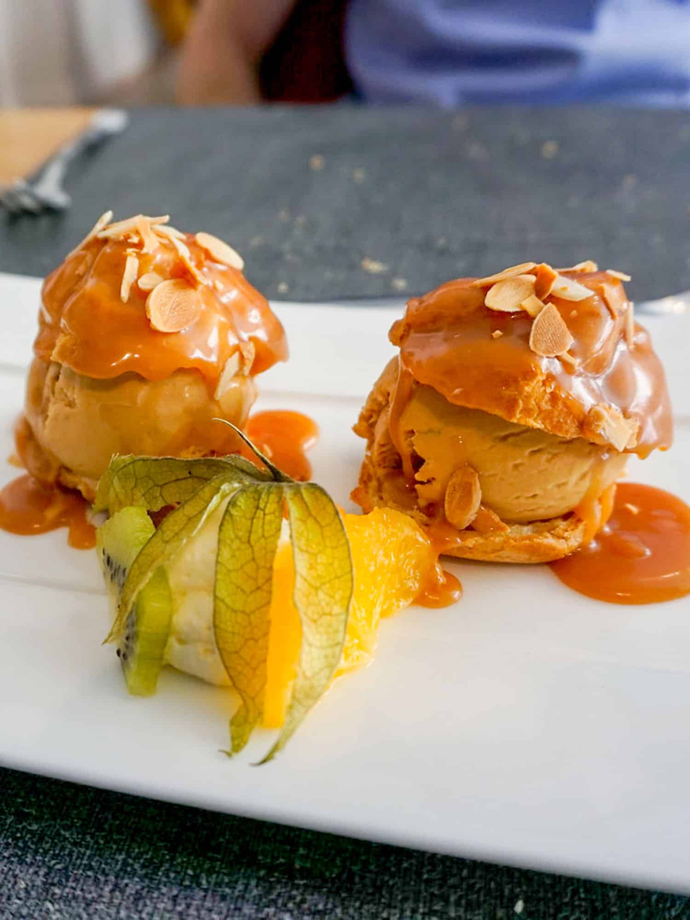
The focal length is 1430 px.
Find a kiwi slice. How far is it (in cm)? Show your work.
Location: (147, 602)
Edge pixels: (123, 508), (149, 694)
Size in pixels = √((149 - 123)² + (694 - 508)²) = 188 px
Actual size ≈ 3.5 cm
Distance = focal length · actual size / size in pixels = 1430 · 3.5 / 188 = 26.6 cm
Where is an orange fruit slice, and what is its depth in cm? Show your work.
Location: (371, 598)
Edge pixels: (263, 723), (416, 524)
Size in pixels = √((416 - 263)² + (723 - 524)²) = 251 px
Actual size ≈ 5.0 cm
Distance = focal length · actual size / size in pixels = 1430 · 5.0 / 251 = 28.5 cm
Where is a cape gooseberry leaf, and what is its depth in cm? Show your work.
Location: (315, 598)
Edge pixels: (271, 758), (321, 487)
Size in pixels = √((321 - 271)² + (758 - 487)²) = 276 px
Actual size ≈ 5.1 cm
Distance = focal length · actual size / size in pixels = 1430 · 5.1 / 276 = 26.4 cm
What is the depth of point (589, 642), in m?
0.284
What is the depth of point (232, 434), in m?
0.321
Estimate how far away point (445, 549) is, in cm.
30.2
